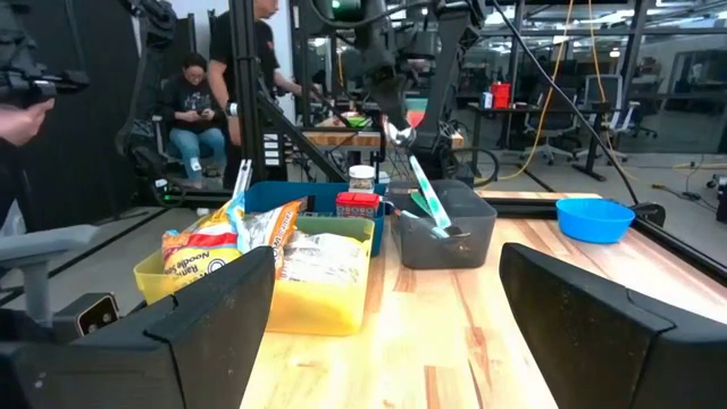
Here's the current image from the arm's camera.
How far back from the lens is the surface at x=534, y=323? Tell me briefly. Roughly 10.0 centimeters.
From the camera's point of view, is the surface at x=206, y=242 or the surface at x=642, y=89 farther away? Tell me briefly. The surface at x=642, y=89 is deeper.
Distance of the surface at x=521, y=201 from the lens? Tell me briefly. The depth is 76.5 centimeters.
